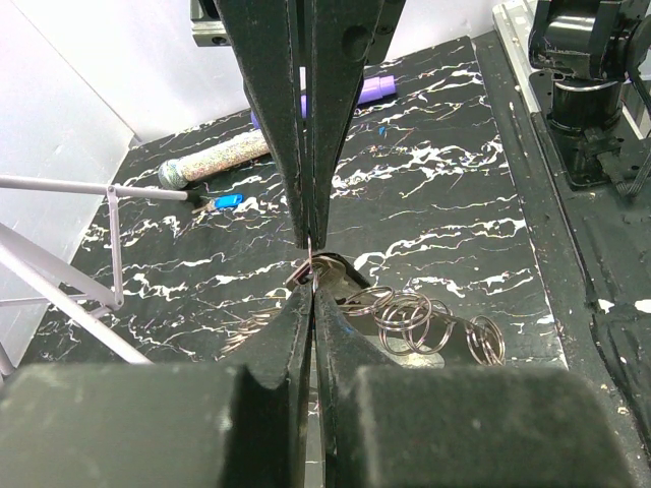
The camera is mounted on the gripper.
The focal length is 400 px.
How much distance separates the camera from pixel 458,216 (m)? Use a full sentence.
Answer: The camera is separated from pixel 458,216 by 0.433m.
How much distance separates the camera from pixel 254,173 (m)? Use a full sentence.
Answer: The camera is separated from pixel 254,173 by 0.625m.
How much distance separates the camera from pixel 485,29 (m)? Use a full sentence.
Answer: The camera is separated from pixel 485,29 by 0.634m.
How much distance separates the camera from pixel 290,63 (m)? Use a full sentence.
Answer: The camera is separated from pixel 290,63 by 0.115m.
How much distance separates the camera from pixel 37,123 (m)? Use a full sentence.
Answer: The camera is separated from pixel 37,123 by 0.682m.
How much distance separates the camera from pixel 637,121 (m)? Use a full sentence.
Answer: The camera is separated from pixel 637,121 by 0.407m.
